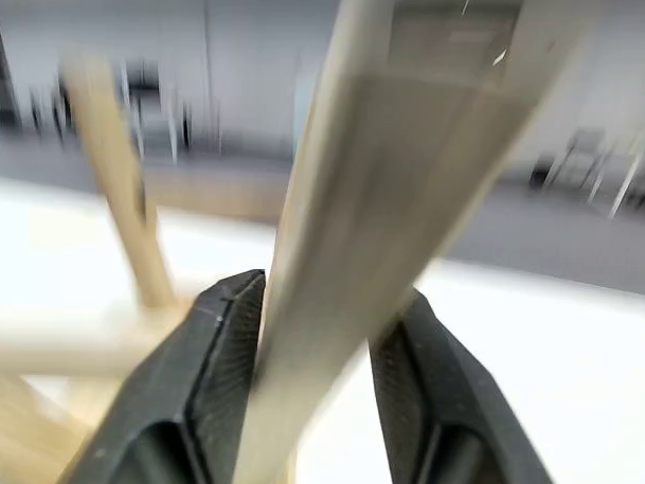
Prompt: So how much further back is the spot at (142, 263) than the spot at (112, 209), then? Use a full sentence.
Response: Relative to the camera, the spot at (142, 263) is deeper than the spot at (112, 209) by 3.3 centimetres.

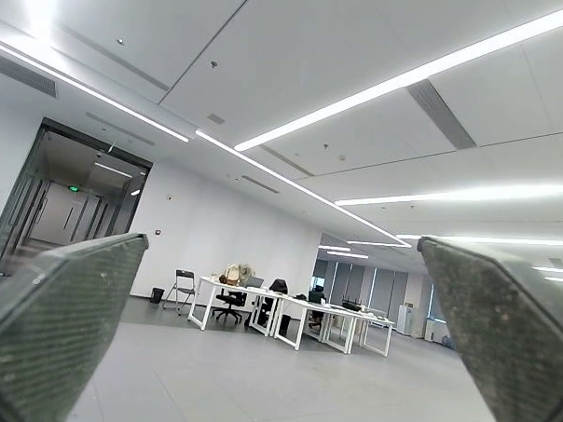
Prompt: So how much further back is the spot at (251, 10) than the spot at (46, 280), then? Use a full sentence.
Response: Relative to the camera, the spot at (251, 10) is deeper than the spot at (46, 280) by 186.5 centimetres.

